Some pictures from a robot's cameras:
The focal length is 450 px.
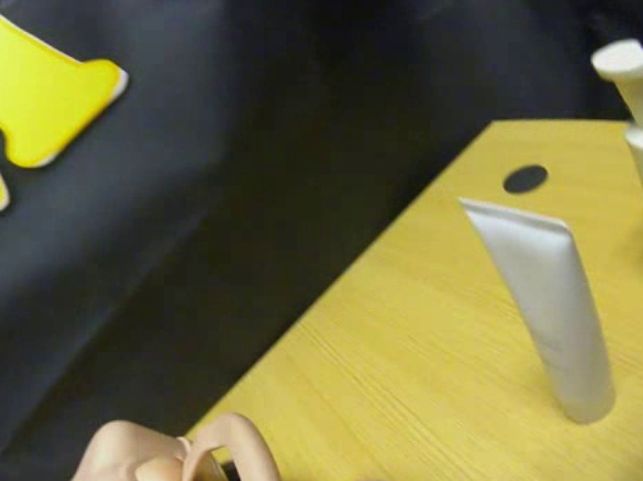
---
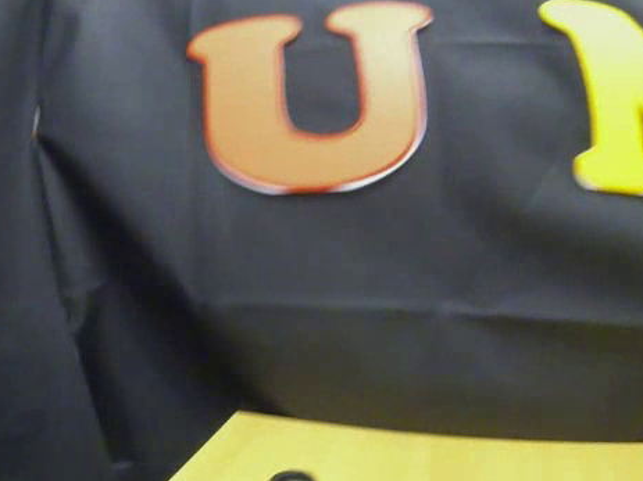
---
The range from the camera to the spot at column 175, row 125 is 50.9 centimeters.
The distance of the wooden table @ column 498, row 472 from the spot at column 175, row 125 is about 58.3 centimeters.
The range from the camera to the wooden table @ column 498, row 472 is 38.1 centimeters.
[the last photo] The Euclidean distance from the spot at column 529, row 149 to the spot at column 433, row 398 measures 32.9 centimeters.
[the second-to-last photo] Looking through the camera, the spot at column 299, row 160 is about 47.5 centimeters away.
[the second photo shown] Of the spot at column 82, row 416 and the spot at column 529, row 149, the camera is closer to the spot at column 529, row 149.
